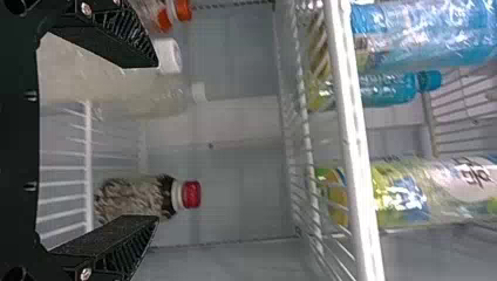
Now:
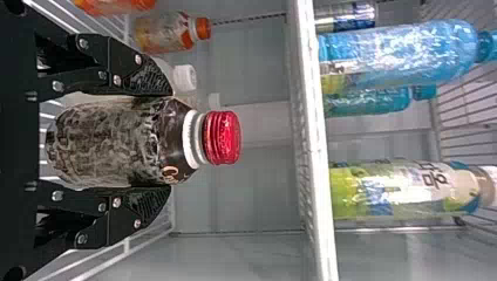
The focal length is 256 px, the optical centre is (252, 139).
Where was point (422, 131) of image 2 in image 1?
[414, 127]
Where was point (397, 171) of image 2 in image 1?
[433, 168]
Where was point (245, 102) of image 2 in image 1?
[229, 96]
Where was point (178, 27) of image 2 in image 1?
[154, 4]
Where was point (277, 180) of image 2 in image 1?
[266, 183]
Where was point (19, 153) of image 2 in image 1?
on the gripper
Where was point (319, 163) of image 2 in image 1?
[358, 158]
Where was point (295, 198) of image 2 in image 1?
[284, 202]
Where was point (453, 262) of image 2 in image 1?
[473, 268]
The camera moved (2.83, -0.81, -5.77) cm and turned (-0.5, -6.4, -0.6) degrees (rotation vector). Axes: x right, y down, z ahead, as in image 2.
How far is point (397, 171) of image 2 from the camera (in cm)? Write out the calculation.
In image 1: (433, 168)
Lens distortion: small
Without the rotation = (433, 168) rotated by (0.5, 6.4, 0.6) degrees = (479, 171)
Shift in x = 479 − 397 = 82 px
Pixels from centre = 479 − 252 = 227 px
Depth = (focal length × move right − pixels from centre × move ahead) / shift = (256 × 2.83 − 227 × (-5.77)) / 82 = (724.48 − (-1309.79)) / 82 = 2034.27 / 82 = 24.8 cm
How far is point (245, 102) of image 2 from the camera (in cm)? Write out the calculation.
In image 1: (229, 96)
Lens distortion: small
Without the rotation = (229, 96) rotated by (0.5, 6.4, 0.6) degrees = (258, 94)
Shift in x = 258 − 245 = 13 px
Pixels from centre = 258 − 252 = 6 px
Depth = (focal length × move right − pixels from centre × move ahead) / shift = (256 × 2.83 − 6 × (-5.77)) / 13 = (724.48 − (-34.62)) / 13 = 759.1 / 13 = 58.4 cm
